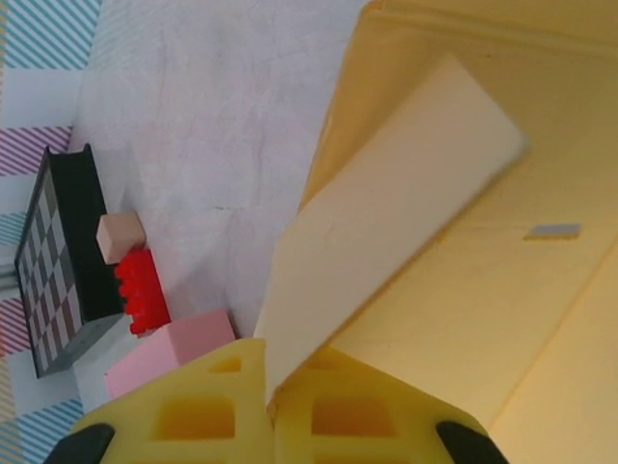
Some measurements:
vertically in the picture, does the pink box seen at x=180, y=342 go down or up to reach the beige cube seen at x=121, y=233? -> up
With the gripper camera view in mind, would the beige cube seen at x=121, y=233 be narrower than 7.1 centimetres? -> Yes
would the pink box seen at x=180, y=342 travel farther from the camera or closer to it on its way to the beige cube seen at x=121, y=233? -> farther
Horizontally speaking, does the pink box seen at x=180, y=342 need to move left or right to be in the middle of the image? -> right
